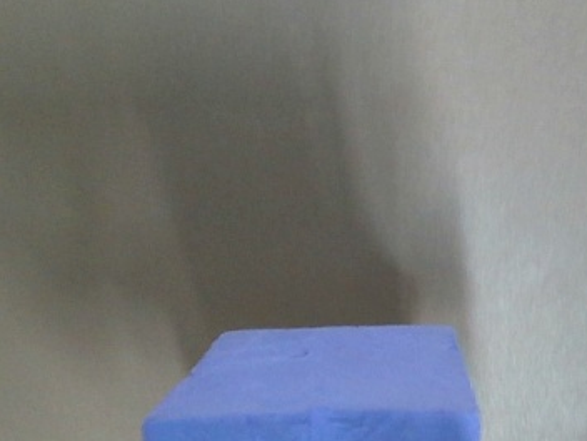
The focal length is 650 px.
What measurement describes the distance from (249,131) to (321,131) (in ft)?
0.071

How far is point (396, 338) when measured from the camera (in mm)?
152

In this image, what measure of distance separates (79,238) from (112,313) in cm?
2.5

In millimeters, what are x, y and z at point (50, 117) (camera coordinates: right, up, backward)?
(-73, 31, -207)

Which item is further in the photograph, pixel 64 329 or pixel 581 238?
pixel 64 329

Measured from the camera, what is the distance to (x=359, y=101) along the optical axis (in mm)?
195

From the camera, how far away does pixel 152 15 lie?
0.201 meters

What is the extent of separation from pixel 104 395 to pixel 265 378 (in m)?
0.103

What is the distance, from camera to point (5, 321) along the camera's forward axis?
0.214 metres

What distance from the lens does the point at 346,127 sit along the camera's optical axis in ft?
0.643

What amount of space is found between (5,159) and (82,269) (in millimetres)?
41

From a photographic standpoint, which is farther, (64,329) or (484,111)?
(64,329)

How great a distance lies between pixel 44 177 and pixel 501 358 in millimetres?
152

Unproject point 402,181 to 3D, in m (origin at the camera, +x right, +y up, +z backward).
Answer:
(0.034, 0.012, -0.195)

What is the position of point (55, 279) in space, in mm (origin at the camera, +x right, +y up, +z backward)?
(-73, -19, -211)

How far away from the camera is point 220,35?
0.199m

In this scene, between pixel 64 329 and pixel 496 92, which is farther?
pixel 64 329

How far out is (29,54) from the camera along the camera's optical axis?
0.207 m

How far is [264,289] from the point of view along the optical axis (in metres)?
0.203

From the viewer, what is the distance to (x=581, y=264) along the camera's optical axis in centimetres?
19.0

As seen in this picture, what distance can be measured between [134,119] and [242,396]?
114 millimetres
